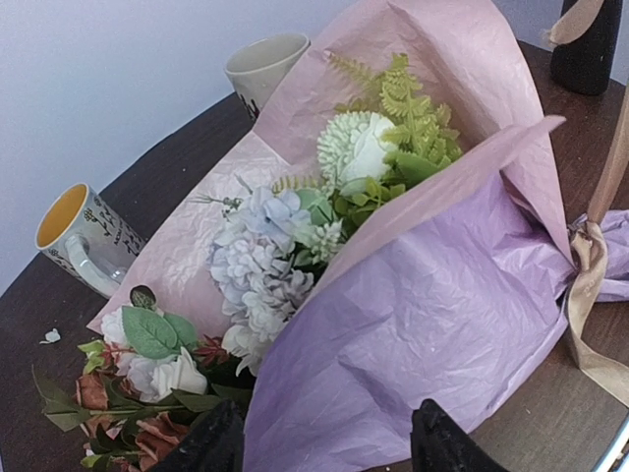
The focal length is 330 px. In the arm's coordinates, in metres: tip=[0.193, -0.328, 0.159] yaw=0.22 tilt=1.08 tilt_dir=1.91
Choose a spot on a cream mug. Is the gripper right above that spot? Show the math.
Cream mug: at (84, 236)
Where the gripper would land: (364, 436)
Offset right in the picture ≈ -0.248 m
Offset up in the picture ≈ 0.150 m
Picture right, in the arm's axes = (cos(yaw), sin(yaw)) = (cos(0.22), sin(0.22)) = (0.976, 0.218)
Picture up, in the arm's axes = (-sin(yaw), cos(yaw)) = (-0.218, 0.976)
Move = offset right * picture right + offset up * picture up = -0.248 * (0.976, 0.218) + 0.150 * (-0.218, 0.976) = (-0.275, 0.092) m
Target = tip + move = (0.193, -0.328) + (-0.275, 0.092) = (-0.082, -0.236) m
Distance to move = sqrt((-0.275)^2 + 0.092^2) = 0.290 m
Lined up (within 0.02 m)? 0.290 >= 0.02, so no
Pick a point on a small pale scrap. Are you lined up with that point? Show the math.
Small pale scrap: at (53, 336)
Where the gripper would land: (364, 436)
Offset right in the picture ≈ -0.400 m
Offset up in the picture ≈ 0.083 m
Picture right, in the arm's axes = (cos(yaw), sin(yaw)) = (cos(0.22), sin(0.22)) = (0.976, 0.218)
Picture up, in the arm's axes = (-sin(yaw), cos(yaw)) = (-0.218, 0.976)
Move = offset right * picture right + offset up * picture up = -0.400 * (0.976, 0.218) + 0.083 * (-0.218, 0.976) = (-0.408, -0.006) m
Target = tip + move = (0.193, -0.328) + (-0.408, -0.006) = (-0.215, -0.334) m
Distance to move = sqrt((-0.408)^2 + (-0.006)^2) = 0.408 m
Lined up (within 0.02 m)? 0.408 >= 0.02, so no
